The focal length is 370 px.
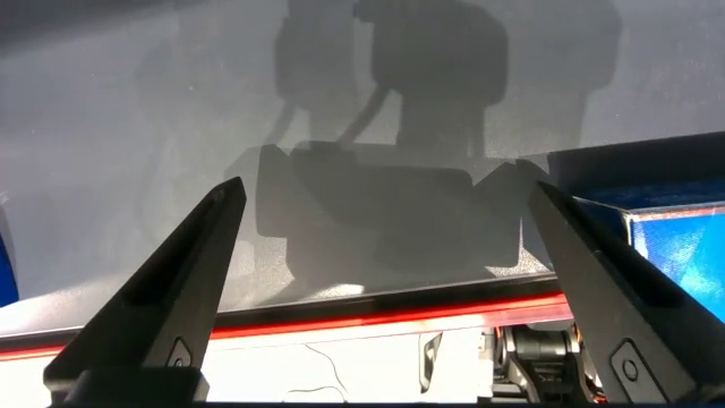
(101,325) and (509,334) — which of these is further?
(509,334)

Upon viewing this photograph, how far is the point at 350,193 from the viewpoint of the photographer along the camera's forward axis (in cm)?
14.6

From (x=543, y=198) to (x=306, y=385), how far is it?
1.29 metres

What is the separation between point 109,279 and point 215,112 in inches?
3.56

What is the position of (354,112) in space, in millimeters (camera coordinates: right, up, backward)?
(-3, 37, -142)

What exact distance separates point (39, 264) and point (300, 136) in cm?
13.9

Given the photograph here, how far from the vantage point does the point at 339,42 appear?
140 millimetres

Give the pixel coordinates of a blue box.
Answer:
[680,245]

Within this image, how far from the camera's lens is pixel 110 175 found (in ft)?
0.52

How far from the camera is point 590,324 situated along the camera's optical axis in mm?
93

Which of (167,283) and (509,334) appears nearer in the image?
(167,283)

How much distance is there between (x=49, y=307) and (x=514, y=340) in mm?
940

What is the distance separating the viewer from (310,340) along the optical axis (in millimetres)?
154

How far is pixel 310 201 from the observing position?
0.15 metres

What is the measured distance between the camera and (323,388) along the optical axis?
48.42 inches

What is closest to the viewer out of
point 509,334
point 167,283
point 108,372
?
point 108,372

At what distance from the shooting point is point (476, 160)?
0.14 m

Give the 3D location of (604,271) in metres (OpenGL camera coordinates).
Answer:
(0.057, -0.014, -0.086)
